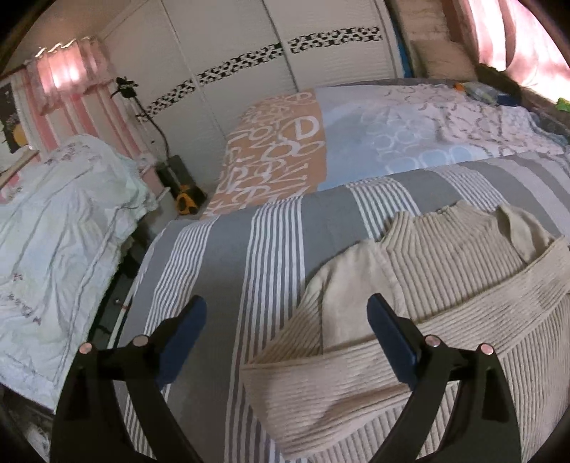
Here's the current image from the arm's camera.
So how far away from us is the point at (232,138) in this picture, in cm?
121 centimeters.
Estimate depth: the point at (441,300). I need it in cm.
18 centimeters.
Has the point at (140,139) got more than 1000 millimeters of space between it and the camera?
Yes.
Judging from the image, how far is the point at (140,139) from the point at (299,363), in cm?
303 centimeters.
